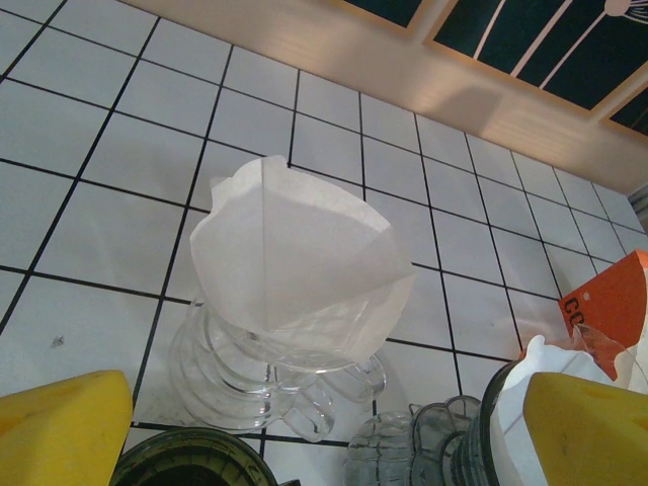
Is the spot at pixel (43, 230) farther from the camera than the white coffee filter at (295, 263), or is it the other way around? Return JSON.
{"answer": "spot at pixel (43, 230)"}

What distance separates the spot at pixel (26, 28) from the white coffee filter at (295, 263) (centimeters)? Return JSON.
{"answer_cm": 44.5}

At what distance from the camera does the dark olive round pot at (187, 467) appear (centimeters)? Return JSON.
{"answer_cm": 22.8}

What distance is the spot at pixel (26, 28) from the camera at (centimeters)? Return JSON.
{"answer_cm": 43.5}

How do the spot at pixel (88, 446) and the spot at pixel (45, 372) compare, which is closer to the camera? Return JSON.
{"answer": "spot at pixel (88, 446)"}

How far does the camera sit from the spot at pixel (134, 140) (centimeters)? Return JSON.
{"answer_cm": 41.4}

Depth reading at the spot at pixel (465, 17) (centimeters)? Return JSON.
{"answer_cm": 53.3}

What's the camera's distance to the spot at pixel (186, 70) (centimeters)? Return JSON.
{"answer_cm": 49.9}

